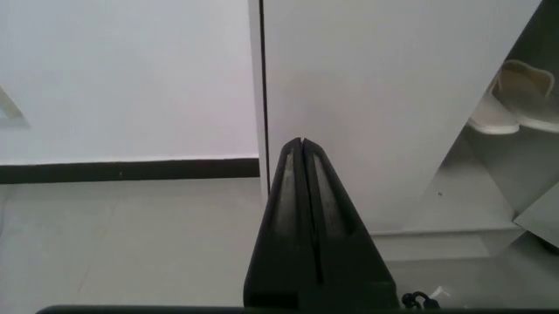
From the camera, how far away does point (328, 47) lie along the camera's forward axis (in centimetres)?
27.7

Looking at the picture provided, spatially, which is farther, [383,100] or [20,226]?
[20,226]

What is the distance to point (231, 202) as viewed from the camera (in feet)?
2.58

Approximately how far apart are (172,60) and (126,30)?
0.10 metres

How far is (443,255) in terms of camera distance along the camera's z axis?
68.0 centimetres

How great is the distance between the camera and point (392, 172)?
0.42 m

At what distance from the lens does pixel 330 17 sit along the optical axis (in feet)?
0.84

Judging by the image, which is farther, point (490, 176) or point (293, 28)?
point (490, 176)

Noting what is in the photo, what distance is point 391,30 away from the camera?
27.0 centimetres

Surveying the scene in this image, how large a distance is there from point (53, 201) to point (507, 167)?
1137 millimetres

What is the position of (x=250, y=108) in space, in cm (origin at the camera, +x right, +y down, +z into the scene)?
(-6.6, -12.3, 68.0)

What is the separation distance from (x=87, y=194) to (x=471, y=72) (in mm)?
916

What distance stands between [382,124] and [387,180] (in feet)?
0.39

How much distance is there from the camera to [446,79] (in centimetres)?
31.4

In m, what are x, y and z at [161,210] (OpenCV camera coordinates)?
(-0.315, 0.135, 0.771)

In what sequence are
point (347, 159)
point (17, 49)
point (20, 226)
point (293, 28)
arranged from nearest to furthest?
point (293, 28)
point (347, 159)
point (17, 49)
point (20, 226)

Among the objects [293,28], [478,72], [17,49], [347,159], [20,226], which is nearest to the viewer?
[293,28]

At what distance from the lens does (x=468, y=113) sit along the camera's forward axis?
35.3 centimetres

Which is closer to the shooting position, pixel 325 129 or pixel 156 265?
pixel 325 129

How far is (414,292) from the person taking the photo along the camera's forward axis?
64.2 centimetres

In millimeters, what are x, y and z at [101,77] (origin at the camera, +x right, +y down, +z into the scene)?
(-379, -180, 614)

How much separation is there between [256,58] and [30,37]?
0.55 metres

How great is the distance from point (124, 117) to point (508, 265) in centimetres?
99.6
